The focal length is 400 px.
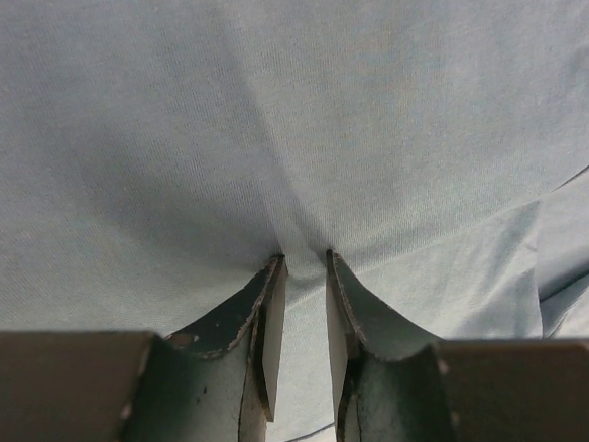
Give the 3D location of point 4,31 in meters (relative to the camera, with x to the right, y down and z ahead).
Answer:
(-0.073, -0.048, 0.101)

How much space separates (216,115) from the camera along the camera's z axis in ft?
0.402

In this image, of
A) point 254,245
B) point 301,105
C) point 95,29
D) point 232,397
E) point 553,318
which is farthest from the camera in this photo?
point 553,318

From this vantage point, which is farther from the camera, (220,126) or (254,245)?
(254,245)

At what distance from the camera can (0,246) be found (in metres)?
0.130

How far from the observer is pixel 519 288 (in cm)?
18.7

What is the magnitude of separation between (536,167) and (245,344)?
0.457 ft

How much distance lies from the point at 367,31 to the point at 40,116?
9.8 centimetres

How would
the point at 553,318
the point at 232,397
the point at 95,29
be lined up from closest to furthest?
1. the point at 232,397
2. the point at 95,29
3. the point at 553,318

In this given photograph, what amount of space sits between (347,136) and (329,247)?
44 mm

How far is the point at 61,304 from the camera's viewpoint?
0.145 metres

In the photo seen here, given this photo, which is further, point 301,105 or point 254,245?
point 254,245

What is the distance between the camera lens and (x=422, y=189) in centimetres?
14.6

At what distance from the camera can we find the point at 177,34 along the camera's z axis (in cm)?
10.9

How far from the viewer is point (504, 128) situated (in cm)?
14.3

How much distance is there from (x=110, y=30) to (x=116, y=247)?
0.070 metres

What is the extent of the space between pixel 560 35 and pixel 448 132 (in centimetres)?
4.9

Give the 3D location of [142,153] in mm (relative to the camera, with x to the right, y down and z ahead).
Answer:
(-47, -21, 124)

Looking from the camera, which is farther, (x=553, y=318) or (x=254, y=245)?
(x=553, y=318)

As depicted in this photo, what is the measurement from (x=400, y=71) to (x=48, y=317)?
0.151 meters

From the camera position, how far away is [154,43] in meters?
0.109

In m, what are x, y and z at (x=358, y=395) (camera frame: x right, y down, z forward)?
(0.013, 0.035, 0.079)

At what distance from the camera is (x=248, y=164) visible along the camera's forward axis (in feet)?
0.436
